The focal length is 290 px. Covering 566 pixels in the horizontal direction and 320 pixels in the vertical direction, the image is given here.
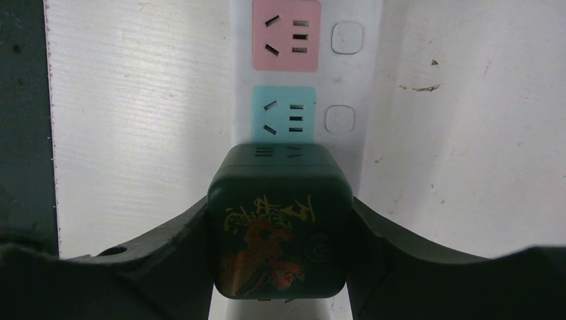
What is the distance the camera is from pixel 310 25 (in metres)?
0.143

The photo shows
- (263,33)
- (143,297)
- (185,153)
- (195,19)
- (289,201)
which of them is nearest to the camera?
(143,297)

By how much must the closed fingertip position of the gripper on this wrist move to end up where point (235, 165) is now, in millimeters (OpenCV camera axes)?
(-19, -17, -28)

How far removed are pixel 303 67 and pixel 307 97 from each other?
1.5 centimetres

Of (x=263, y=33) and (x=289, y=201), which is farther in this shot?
(x=263, y=33)

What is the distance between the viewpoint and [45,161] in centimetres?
18.7

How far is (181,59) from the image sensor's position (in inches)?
6.76

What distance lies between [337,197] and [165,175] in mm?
131

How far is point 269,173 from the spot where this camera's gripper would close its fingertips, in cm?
4.1

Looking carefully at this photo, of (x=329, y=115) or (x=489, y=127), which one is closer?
(x=329, y=115)

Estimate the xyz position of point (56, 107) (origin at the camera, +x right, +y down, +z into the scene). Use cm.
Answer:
(-14.1, -3.5, 17.7)

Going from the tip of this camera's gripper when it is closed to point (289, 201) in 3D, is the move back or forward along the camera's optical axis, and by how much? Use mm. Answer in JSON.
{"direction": "back", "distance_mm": 41}

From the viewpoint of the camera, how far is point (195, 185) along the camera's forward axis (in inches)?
7.75

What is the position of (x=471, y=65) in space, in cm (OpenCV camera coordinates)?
(11.8, -6.2, 18.0)

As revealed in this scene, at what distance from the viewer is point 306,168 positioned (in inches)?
4.66

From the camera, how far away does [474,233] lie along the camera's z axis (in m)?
0.219

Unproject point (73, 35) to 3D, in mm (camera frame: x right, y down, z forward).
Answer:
(-122, -74, 165)

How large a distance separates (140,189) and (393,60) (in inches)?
7.30

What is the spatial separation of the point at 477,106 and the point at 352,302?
15.7 cm

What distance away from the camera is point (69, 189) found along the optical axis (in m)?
0.194

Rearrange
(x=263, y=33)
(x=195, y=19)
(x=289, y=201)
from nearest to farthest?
(x=289, y=201)
(x=263, y=33)
(x=195, y=19)

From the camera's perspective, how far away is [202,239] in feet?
0.343

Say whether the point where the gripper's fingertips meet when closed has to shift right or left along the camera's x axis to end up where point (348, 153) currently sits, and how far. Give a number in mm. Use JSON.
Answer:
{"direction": "right", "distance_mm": 38}

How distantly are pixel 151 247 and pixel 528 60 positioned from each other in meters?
0.235

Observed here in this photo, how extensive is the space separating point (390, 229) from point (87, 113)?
18.7 centimetres

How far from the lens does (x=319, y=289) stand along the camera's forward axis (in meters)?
0.120

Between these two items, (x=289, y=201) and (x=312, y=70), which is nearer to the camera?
(x=289, y=201)
